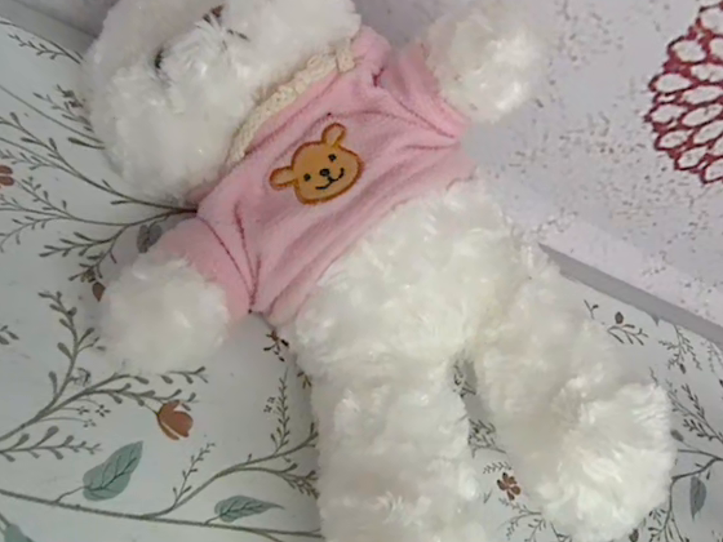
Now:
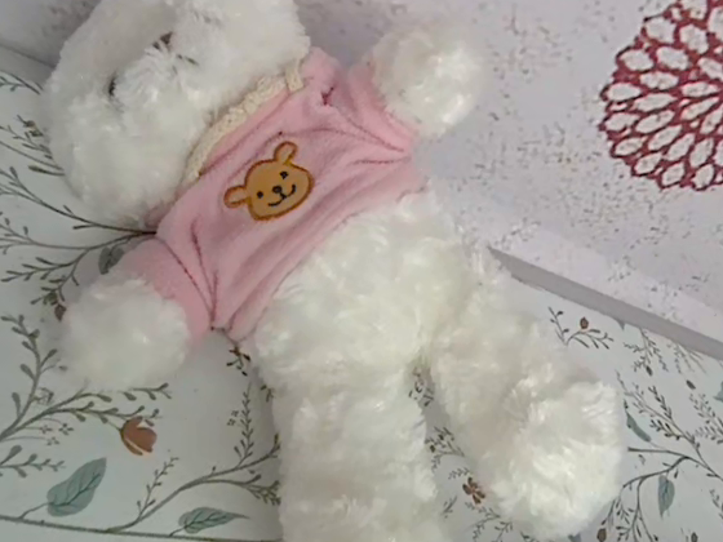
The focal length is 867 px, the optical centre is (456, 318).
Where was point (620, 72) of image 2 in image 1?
[670, 63]
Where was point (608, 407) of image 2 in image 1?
[658, 410]
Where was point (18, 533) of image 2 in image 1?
[54, 517]
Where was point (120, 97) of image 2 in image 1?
[167, 70]
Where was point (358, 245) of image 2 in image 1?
[406, 233]
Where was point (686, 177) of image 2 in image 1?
out of view
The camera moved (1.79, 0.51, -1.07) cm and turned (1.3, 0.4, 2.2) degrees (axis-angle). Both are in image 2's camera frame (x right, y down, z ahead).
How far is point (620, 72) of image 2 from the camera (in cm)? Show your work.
Match in image 1: (670, 63)
Lens distortion: small, but non-square pixels can throw off triangulation
Estimated depth ≈ 51.4 cm
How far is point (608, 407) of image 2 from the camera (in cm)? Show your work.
Match in image 1: (658, 410)
Lens distortion: small
Without the rotation = (658, 410) rotated by (-1.3, -0.4, -2.2) degrees = (656, 422)
Parallax in x = 656 - 608 = 48 px
Pixels from centre = 656 - 456 = 200 px
Depth = (focal length * move right - pixels from centre * move ahead) / parallax = (867 * 1.79 - 200 * (-1.07)) / 48 = (1551.93 - (-214)) / 48 = 1765.93 / 48 = 36.8 cm
